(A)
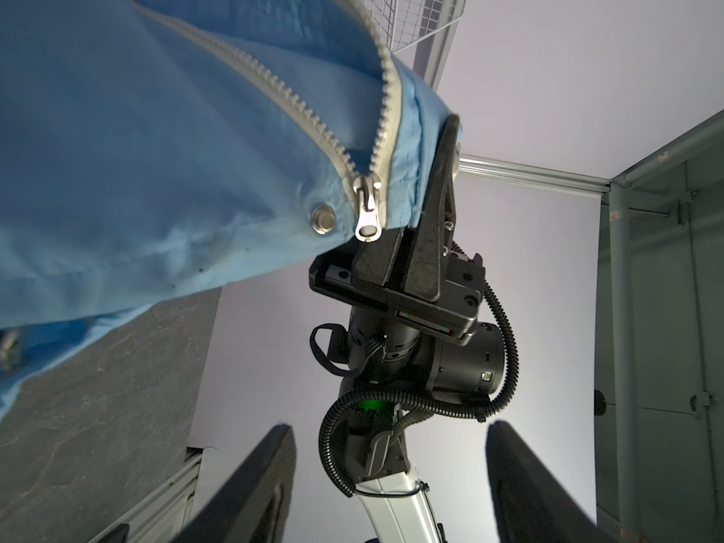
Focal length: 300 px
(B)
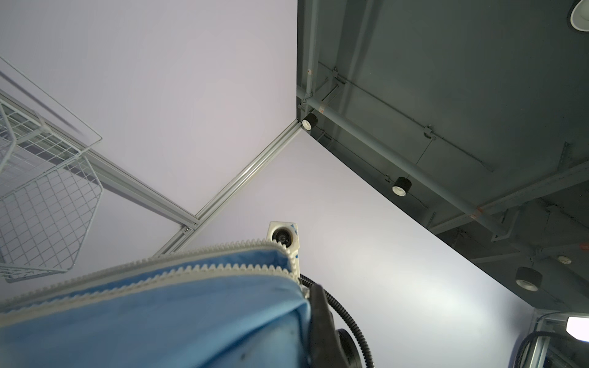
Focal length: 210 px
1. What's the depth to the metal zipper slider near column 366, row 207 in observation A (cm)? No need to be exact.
approximately 12 centimetres
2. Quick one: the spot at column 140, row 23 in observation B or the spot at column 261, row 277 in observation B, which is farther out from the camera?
the spot at column 140, row 23 in observation B
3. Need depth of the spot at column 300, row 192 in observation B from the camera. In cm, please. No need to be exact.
approximately 79 centimetres
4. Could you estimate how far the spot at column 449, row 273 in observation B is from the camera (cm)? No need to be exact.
approximately 72 centimetres
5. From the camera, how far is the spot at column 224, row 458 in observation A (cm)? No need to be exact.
approximately 69 centimetres
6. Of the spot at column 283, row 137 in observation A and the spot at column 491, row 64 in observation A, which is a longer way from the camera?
the spot at column 491, row 64 in observation A
